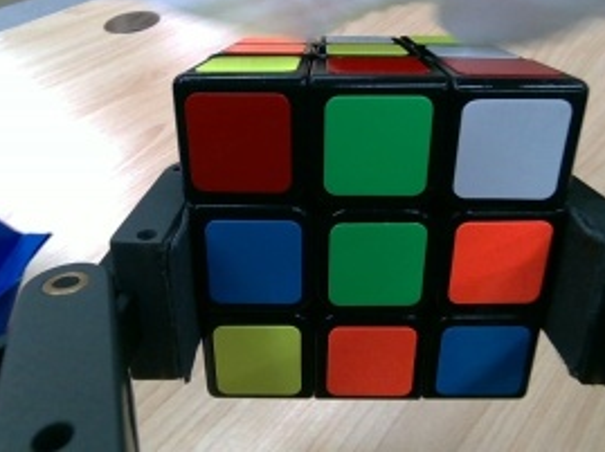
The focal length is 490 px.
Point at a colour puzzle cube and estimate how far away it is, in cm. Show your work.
Position in the image: (378, 149)
Edge pixels: (192, 217), (563, 217)
Size in pixels = 563 - 192 = 371 px
Physical size: about 5.8 cm
Distance = focal length * physical size / size in pixels = 490 * 5.8 / 371 = 7.7 cm
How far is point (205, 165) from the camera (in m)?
0.07
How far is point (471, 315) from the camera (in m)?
0.08
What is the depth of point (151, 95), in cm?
33.6
